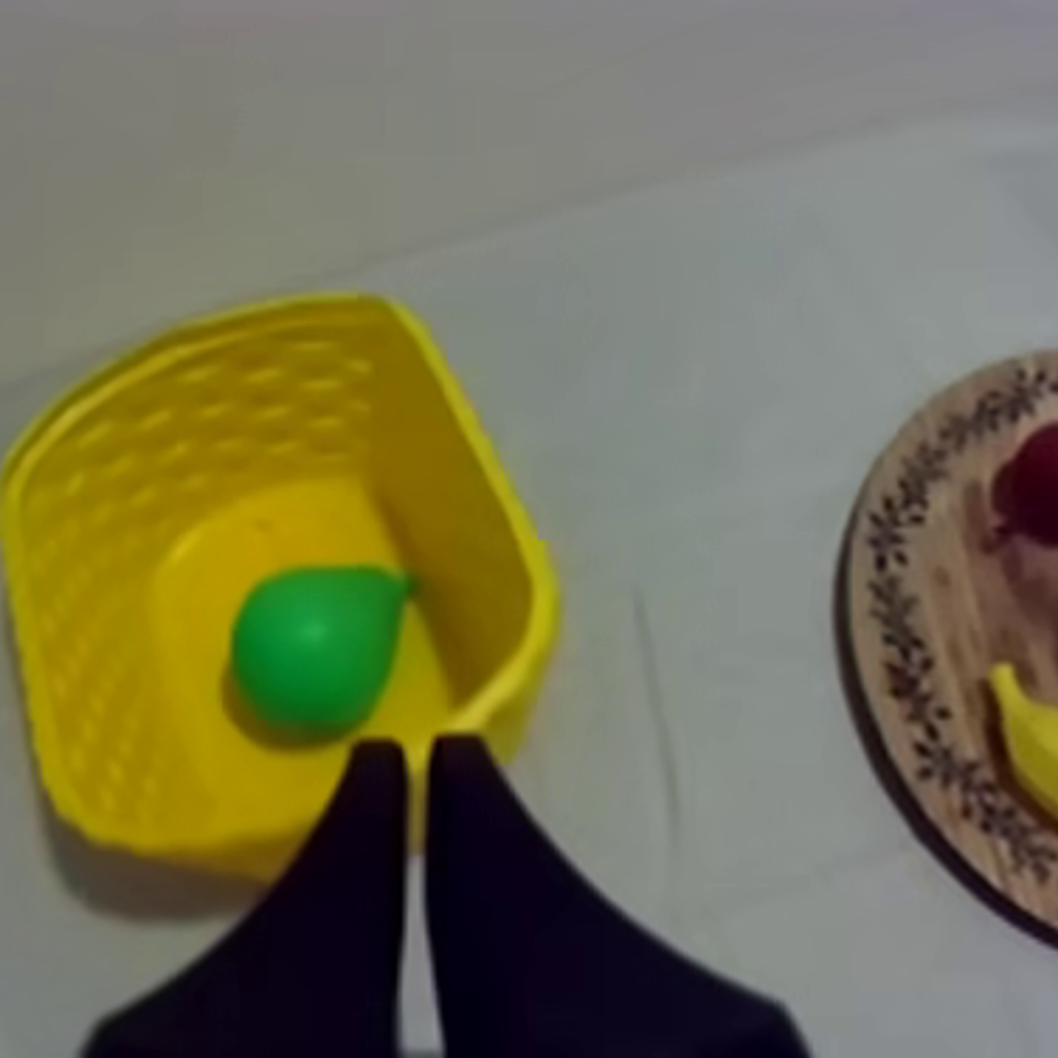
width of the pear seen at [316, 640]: 0.068 m
